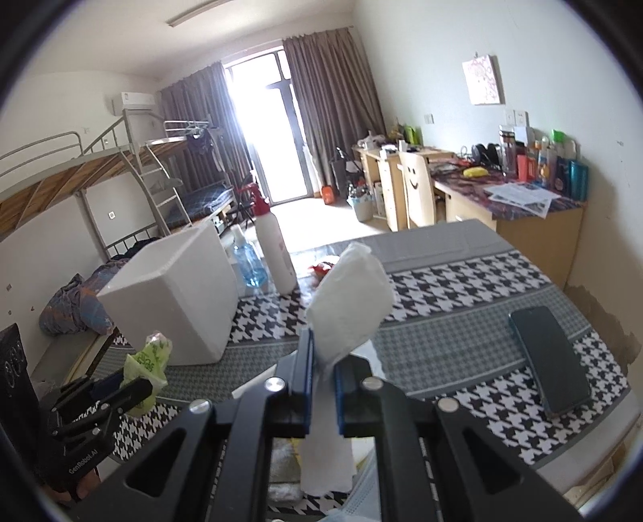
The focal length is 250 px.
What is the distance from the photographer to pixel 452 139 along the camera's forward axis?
149.0cm

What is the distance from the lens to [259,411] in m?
0.064

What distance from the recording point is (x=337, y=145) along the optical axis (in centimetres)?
331.9

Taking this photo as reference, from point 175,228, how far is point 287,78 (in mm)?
2766

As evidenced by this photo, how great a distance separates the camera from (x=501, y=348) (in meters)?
0.234

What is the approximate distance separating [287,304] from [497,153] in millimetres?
1204

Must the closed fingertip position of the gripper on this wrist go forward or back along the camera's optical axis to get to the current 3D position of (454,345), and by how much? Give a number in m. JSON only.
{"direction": "forward", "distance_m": 0.134}

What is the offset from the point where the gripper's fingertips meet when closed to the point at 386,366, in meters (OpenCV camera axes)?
(0.074, 0.072, 0.139)

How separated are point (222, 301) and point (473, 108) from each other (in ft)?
5.589

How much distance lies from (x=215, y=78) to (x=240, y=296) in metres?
4.041

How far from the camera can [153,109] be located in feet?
8.371

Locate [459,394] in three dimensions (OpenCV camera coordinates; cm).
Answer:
(14.6, 12.8, 20.9)

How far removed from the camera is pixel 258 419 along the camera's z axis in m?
0.060

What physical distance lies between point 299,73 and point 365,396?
400.8cm

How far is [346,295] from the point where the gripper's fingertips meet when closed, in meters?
0.037

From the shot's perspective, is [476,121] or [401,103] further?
[401,103]

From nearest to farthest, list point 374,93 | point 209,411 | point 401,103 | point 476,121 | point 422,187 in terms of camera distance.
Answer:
point 209,411, point 422,187, point 476,121, point 401,103, point 374,93

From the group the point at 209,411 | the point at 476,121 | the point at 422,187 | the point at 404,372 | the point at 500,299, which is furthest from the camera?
the point at 476,121

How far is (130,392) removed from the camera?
0.422 ft

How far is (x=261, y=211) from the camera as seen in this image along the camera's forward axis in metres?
0.380

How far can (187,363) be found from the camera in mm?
327

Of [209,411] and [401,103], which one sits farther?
[401,103]

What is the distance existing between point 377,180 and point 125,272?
256.1cm

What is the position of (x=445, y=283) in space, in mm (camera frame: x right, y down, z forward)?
(199, 16, 364)

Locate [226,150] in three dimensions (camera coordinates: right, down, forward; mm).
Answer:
(-1462, -1883, 3227)

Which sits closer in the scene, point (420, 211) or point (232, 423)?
point (232, 423)

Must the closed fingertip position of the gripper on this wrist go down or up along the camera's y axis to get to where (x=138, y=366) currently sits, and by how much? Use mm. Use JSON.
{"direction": "down", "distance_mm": 39}
